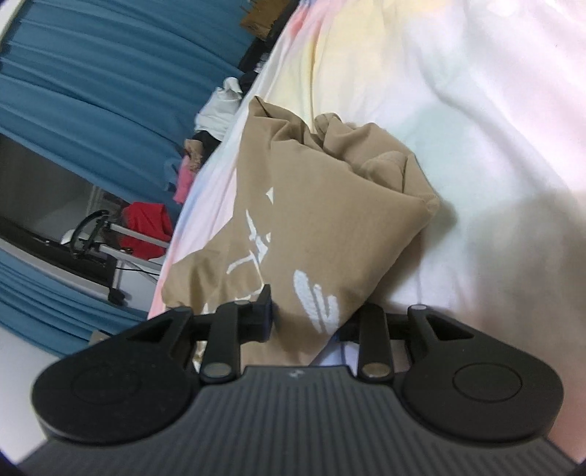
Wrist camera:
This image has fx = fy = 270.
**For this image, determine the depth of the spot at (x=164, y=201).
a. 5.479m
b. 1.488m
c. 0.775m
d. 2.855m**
b. 1.488m

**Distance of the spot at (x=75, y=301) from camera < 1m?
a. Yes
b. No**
b. No

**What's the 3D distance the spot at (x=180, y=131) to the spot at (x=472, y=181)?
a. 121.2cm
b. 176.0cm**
b. 176.0cm

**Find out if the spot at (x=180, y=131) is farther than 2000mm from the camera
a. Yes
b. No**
b. No

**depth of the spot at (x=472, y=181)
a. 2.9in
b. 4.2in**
b. 4.2in

